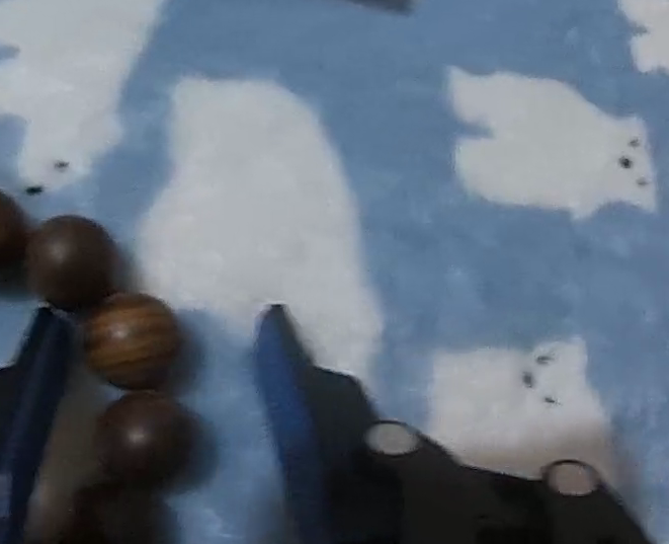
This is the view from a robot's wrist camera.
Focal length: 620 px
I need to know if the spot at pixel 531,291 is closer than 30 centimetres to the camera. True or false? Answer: True.
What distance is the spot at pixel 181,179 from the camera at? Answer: ~13.3 centimetres.
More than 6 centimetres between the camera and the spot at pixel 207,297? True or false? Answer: True.
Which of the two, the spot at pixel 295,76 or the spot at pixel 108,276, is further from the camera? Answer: The spot at pixel 295,76.
